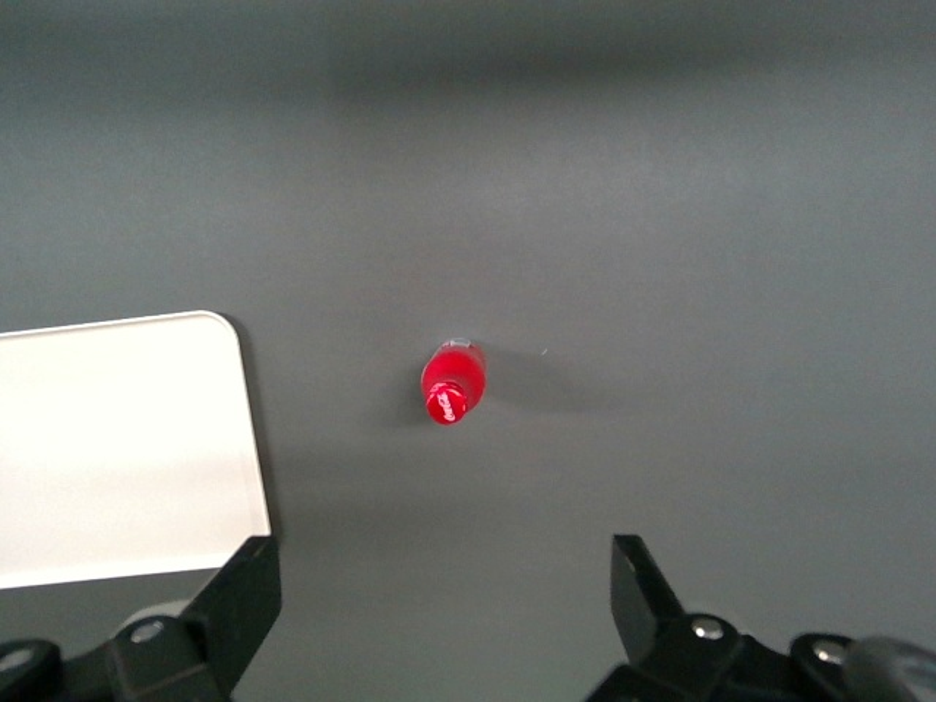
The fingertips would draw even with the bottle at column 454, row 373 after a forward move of 0.262 m.
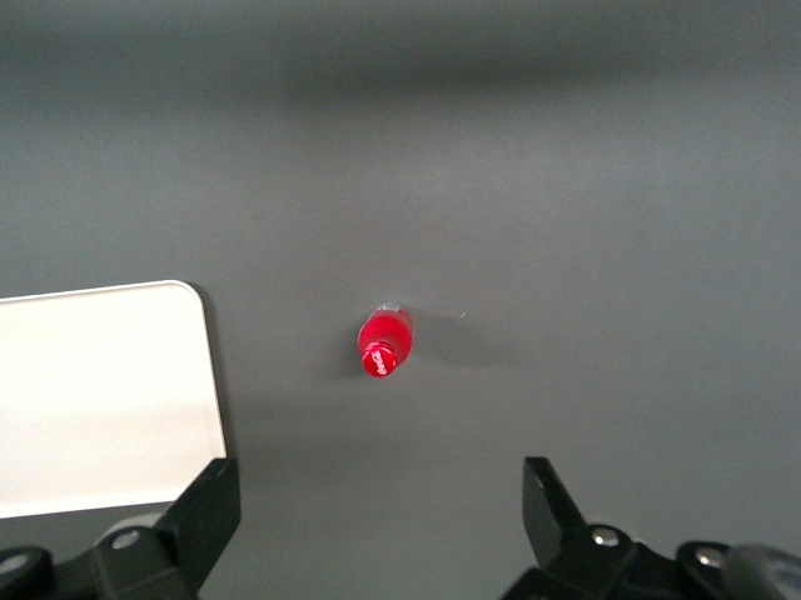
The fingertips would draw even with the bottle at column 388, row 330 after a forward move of 0.275 m.
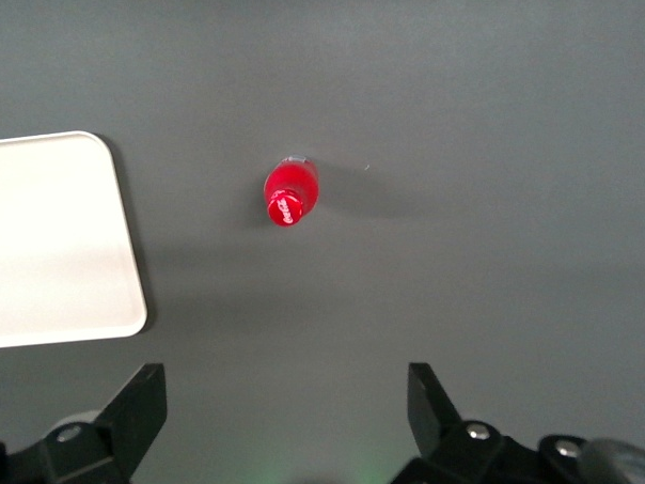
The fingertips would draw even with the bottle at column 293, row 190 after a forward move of 0.180 m.
